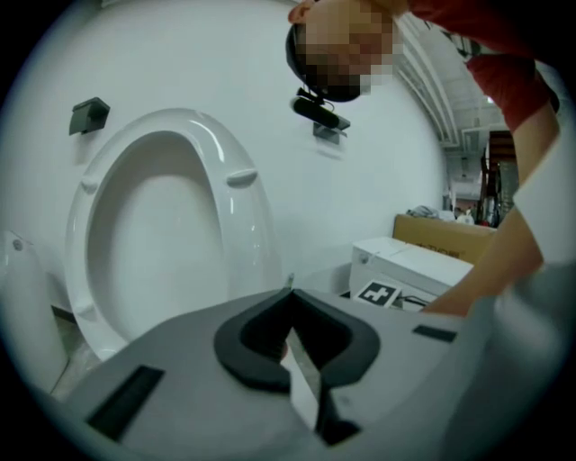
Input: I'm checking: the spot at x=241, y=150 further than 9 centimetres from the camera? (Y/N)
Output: Y
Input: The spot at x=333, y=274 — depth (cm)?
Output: 77.8
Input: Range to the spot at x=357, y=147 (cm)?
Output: 68.9
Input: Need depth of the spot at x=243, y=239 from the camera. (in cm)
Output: 16.7
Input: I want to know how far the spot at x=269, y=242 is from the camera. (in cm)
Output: 18.3
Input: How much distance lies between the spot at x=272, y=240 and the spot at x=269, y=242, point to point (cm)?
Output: 0.5
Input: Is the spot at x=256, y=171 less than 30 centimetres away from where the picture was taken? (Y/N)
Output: Y
